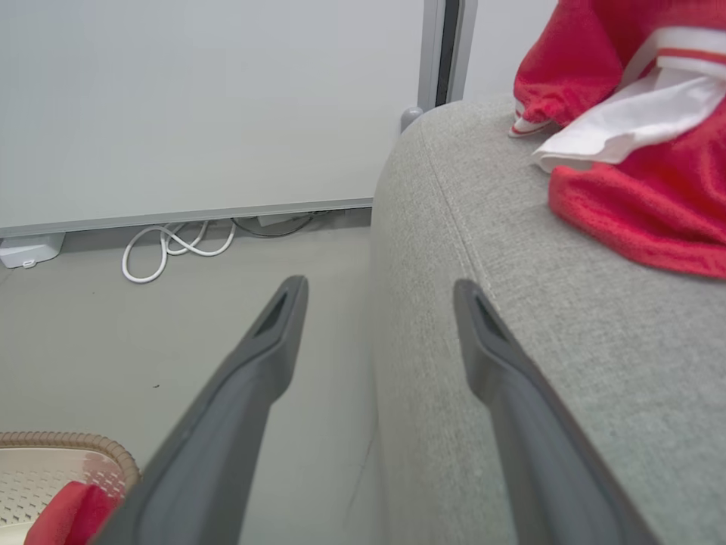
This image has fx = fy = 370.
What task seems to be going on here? Putting clothes into a basket
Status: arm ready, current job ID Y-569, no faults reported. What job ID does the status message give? Y-569
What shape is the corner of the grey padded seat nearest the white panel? Rounded
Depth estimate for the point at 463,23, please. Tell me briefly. From the lens, the point at 463,23 is about 19.9 inches away.
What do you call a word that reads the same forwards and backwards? A palindrome
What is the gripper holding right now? Nothing
